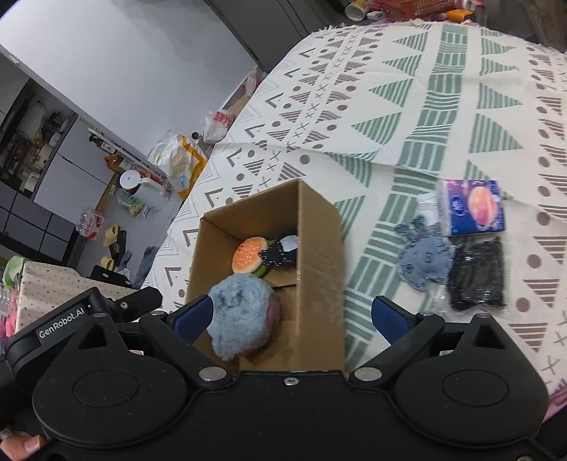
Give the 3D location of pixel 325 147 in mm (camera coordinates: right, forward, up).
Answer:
(51, 371, 126)

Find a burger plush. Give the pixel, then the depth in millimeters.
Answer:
(249, 254), 327 millimeters

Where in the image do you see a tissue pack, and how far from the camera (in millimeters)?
(473, 207), 196 millimeters

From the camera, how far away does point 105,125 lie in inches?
37.29

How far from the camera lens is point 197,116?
4.249 ft

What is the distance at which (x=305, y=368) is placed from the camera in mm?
174

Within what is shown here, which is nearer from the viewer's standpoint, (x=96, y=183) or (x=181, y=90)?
(x=181, y=90)

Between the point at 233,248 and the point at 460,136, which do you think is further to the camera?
the point at 233,248

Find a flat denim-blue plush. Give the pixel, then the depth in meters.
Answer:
(424,261), 0.219 meters

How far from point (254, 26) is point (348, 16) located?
0.859 metres

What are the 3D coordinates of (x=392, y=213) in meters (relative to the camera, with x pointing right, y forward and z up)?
(0.114, 0.281, 0.023)

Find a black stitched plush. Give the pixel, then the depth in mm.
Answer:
(282, 254), 303 mm

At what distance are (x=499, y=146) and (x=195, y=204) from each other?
1.644 ft

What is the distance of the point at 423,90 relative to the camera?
1.048ft

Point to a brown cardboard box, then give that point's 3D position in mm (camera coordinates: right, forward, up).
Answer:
[319,241], at (26, 239, -7)

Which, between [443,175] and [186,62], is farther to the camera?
[186,62]

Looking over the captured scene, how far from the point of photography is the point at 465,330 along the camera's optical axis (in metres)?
0.073

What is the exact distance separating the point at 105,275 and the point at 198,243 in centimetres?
119.5

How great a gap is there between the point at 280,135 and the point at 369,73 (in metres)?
0.196

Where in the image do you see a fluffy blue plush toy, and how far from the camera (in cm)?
[241, 316], 25.5 cm

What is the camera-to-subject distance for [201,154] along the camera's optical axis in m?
1.209

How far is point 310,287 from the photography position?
0.208 m

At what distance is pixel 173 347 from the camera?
65 millimetres
